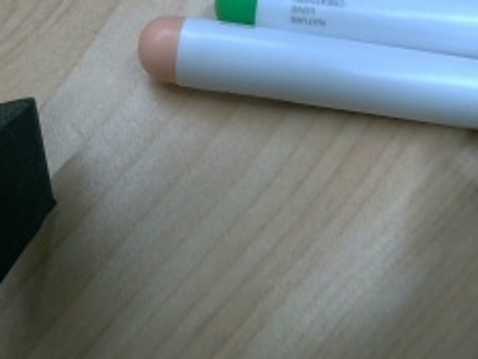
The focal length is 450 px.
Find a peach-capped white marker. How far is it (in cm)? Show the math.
Location: (357, 73)
Edge pixels: (403, 118), (412, 51)
Apparent size = √((412 - 403)² + (118 - 51)²) = 68 px
Real size ≈ 1.4 cm
Distance = focal length · real size / apparent size = 450 · 1.4 / 68 = 9.3 cm
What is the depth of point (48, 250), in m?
0.090
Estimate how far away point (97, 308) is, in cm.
8.6
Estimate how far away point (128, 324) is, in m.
0.085
